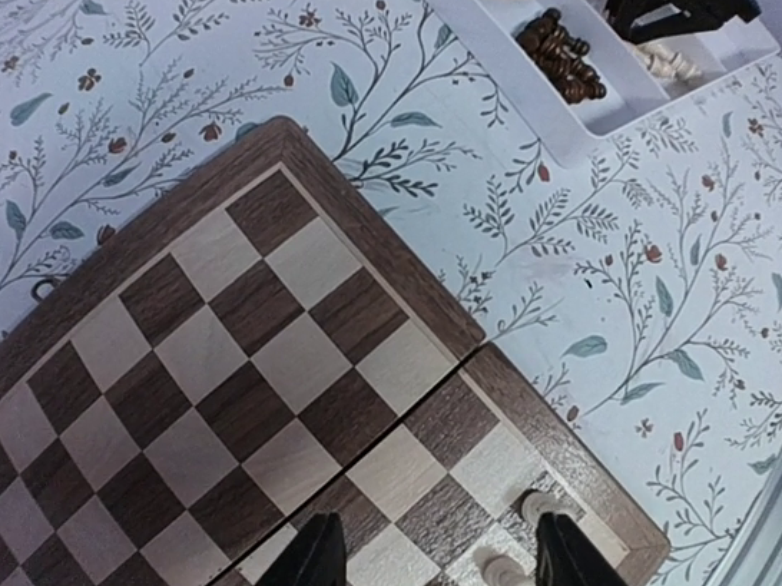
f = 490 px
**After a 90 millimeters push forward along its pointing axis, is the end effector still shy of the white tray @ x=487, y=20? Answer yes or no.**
Yes

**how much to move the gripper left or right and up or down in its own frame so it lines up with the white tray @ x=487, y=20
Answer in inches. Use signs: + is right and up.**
(1.0, 4.6)

